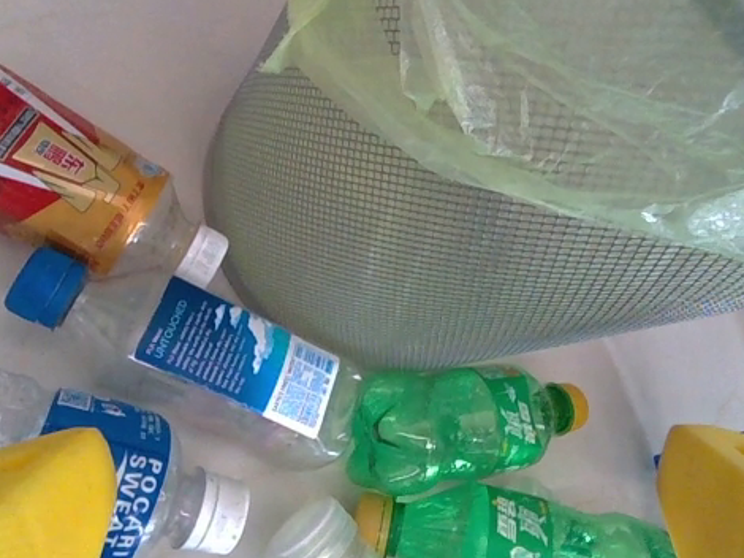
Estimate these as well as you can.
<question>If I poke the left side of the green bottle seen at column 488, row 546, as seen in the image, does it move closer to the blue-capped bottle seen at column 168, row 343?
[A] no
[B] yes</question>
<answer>A</answer>
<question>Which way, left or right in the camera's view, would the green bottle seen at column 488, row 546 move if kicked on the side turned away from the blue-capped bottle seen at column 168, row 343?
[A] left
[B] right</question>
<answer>A</answer>
